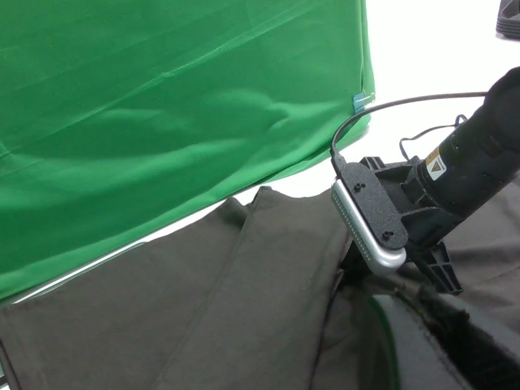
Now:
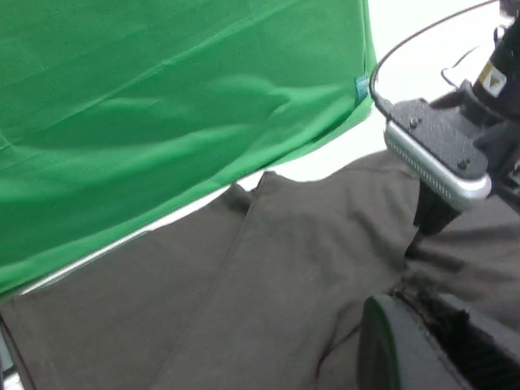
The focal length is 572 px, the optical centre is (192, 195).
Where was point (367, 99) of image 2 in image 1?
[365, 116]
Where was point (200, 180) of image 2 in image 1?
[197, 193]
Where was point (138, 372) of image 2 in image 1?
[131, 385]
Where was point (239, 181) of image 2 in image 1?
[236, 195]
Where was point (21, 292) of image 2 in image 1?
[14, 301]
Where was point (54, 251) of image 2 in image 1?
[49, 261]
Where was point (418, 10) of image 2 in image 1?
[415, 30]
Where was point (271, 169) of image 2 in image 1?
[267, 184]
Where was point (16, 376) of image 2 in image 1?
[6, 387]
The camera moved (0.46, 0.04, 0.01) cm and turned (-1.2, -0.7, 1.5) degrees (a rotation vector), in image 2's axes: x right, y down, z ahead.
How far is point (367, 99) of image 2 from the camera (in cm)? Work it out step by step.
Match in image 1: (365, 116)
Lens distortion: small
Corrected for the turn = (365, 116) rotated by (1.2, 0.7, -1.5) degrees = (371, 99)
Parallax in x = 371 − 367 = 4 px, too small to triangulate
Estimated depth ≈ 84.8 cm
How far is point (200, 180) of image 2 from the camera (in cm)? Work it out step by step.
Match in image 1: (197, 193)
Lens distortion: small
Corrected for the turn = (197, 193) rotated by (1.2, 0.7, -1.5) degrees = (204, 181)
Parallax in x = 204 − 200 = 4 px, too small to triangulate
Estimated depth ≈ 74.0 cm
